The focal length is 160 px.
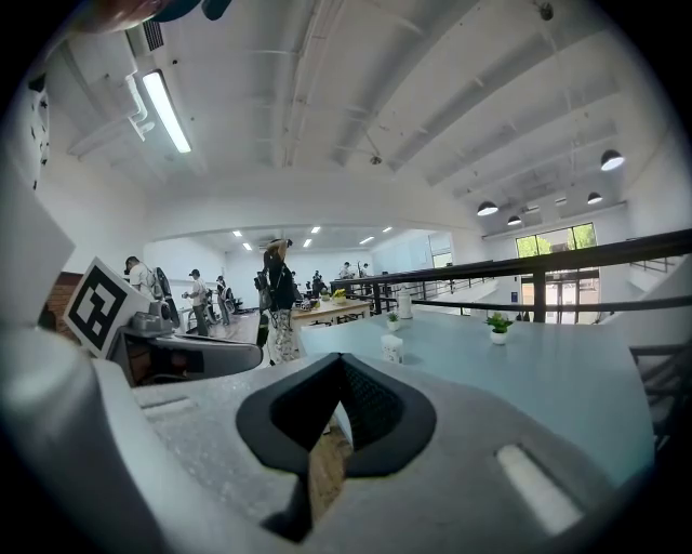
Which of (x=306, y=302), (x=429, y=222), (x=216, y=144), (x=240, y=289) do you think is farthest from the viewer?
(x=240, y=289)

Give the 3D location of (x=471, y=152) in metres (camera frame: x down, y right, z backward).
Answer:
(-3.008, 3.146, -2.816)

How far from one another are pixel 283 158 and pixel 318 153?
70.8cm

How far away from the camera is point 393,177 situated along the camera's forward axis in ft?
12.68

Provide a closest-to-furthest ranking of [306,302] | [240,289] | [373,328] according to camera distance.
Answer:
[373,328], [306,302], [240,289]

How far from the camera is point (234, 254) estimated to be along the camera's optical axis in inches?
200.76

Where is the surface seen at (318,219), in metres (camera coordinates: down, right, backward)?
(-1.089, -0.489, -3.083)

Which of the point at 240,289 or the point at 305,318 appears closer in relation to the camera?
the point at 305,318

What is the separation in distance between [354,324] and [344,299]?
3.041ft

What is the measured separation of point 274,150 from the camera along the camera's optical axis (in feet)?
7.92

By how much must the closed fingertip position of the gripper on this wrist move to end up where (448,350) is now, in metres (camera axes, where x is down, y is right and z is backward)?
(0.196, 0.353, -0.352)

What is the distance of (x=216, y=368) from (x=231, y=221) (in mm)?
3194

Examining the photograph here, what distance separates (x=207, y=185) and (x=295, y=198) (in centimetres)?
177.7

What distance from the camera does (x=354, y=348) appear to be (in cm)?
60.9

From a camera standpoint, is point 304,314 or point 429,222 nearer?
point 304,314

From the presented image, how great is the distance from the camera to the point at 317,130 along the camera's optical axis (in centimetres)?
227.2

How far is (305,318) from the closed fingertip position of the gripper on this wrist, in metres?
1.40

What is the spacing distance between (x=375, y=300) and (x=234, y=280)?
5.28 metres

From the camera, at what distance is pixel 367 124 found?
2.21 m

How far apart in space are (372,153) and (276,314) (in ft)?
9.22

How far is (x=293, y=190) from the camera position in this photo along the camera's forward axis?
293.6cm

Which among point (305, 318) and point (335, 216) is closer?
point (305, 318)

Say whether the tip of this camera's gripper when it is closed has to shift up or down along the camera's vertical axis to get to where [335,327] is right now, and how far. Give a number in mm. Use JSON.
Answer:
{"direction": "down", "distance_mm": 257}

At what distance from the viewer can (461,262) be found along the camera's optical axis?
4.78 m

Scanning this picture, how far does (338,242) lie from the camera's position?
5.53 m

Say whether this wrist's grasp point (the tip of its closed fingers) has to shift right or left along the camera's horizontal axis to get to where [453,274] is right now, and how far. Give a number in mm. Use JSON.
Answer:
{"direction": "right", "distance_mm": 676}

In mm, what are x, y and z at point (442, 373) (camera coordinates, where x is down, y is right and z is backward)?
(257, 257, -348)
